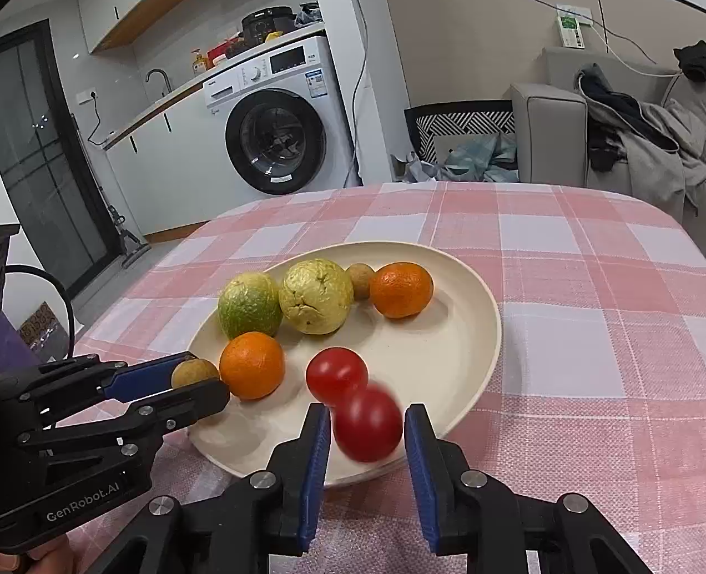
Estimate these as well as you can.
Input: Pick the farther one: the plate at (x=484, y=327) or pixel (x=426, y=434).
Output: The plate at (x=484, y=327)
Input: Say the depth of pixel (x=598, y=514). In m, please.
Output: 0.051 meters
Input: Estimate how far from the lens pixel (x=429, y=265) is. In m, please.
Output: 0.236 meters
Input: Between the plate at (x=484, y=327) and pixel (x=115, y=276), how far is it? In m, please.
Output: 2.506 meters
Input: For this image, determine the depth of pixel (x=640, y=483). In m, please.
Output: 0.091 meters
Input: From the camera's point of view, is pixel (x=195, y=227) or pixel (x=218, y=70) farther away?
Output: Pixel (x=195, y=227)
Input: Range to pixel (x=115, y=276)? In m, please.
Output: 1.969 meters
